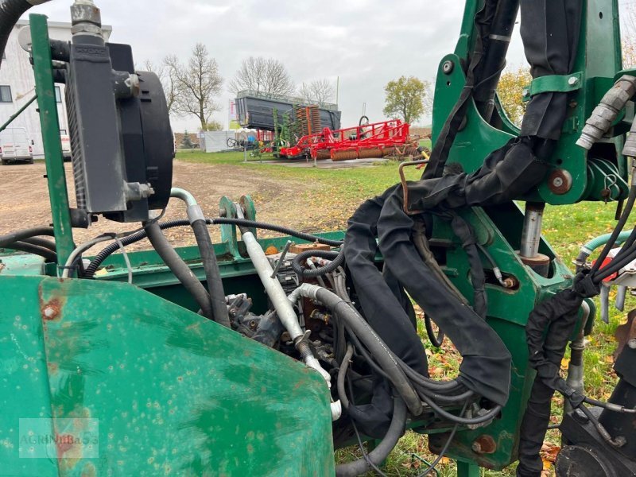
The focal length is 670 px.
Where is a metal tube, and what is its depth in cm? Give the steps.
Position in the image: (281, 302)
Opposite edges: (246, 232), (330, 385)
Span in pixels = √((330 - 246)² + (385 - 232)²) = 175 px
Real span ≈ 50.2 cm
Distance from the camera = focal length × real span / span in pixels = 670 × 50.2 / 175 = 192.2 cm
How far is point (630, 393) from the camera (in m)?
1.82
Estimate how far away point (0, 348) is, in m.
1.39
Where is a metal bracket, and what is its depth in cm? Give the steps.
Position in the image: (553, 84)
Opposite edges: (522, 92), (582, 79)
Span in pixels = √((582 - 522)² + (92 - 79)²) = 61 px
Real span ≈ 15.9 cm
Distance from the camera = focal length × real span / span in pixels = 670 × 15.9 / 61 = 174.6 cm
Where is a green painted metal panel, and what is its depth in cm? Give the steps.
Position in the image: (50, 136)
Opposite edges: (36, 17), (64, 262)
Span in pixels = √((64 - 36)² + (262 - 17)²) = 247 px
Real span ≈ 55.0 cm
Distance from the camera = focal length × real span / span in pixels = 670 × 55.0 / 247 = 149.2 cm
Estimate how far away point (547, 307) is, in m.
1.85
